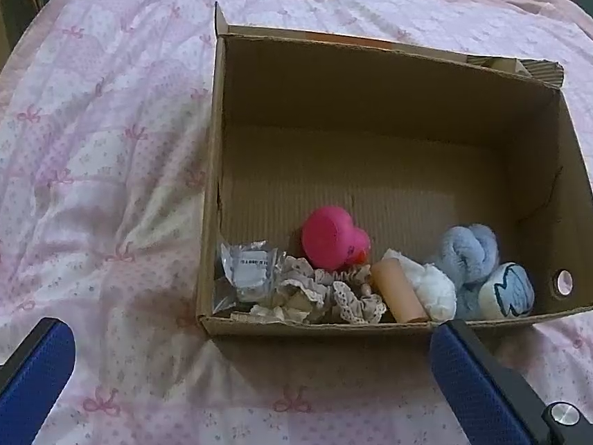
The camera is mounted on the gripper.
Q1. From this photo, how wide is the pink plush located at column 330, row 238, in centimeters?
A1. about 5.5 centimeters

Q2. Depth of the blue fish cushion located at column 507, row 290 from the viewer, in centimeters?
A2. about 30.4 centimeters

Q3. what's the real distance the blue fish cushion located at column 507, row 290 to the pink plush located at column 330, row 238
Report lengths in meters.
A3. about 0.160 meters

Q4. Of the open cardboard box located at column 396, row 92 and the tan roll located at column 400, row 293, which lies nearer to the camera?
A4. the tan roll

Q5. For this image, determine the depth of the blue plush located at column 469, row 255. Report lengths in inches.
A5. about 12.8 inches

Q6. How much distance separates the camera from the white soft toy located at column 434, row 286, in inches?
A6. about 12.1 inches

